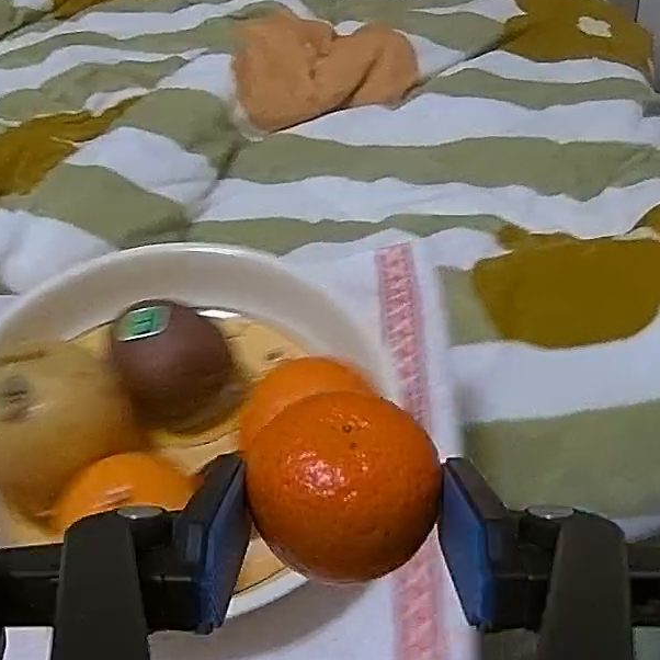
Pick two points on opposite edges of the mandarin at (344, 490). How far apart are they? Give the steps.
True size ≈ 3.2 cm
Edges: (331, 393), (357, 581)
Size in pixels = √((357 - 331)² + (581 - 393)²) = 190 px
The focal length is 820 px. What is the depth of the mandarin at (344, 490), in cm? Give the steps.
Distance from the camera = focal length × true size / size in pixels = 820 × 3.2 / 190 = 13.8 cm
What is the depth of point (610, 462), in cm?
49.2
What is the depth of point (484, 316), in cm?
57.5
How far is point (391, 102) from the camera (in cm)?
90.2
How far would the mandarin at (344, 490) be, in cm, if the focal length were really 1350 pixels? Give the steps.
Distance from the camera = focal length × true size / size in pixels = 1350 × 3.2 / 190 = 22.7 cm
